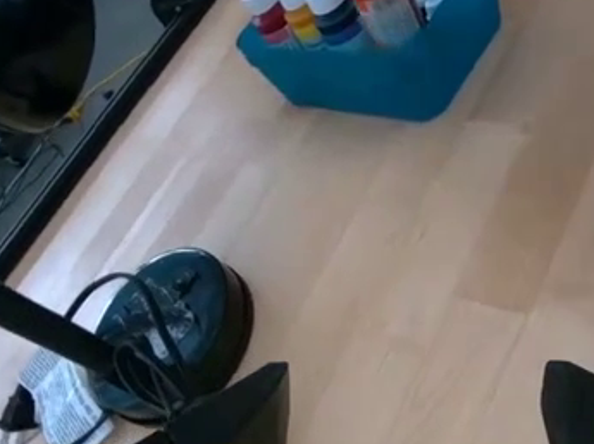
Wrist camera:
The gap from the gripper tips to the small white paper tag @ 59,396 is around 14.5 inches.
